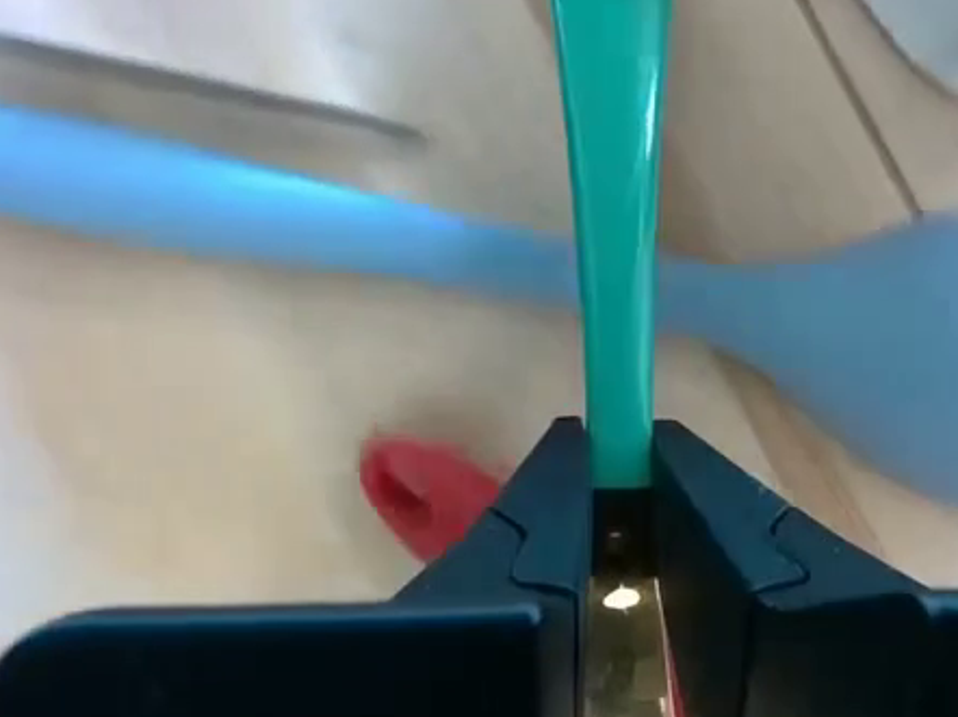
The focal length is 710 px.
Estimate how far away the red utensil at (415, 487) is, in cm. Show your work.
Physical size ≈ 1.9 cm
Edge pixels: (386, 523), (451, 445)
Size in the image = sqrt((451 - 386)^2 + (523 - 445)^2) = 102 px
Depth = focal length * physical size / size in the image = 710 * 1.9 / 102 = 13.2 cm
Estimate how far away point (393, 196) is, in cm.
13.9
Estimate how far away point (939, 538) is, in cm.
13.0
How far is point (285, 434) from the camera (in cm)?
14.5
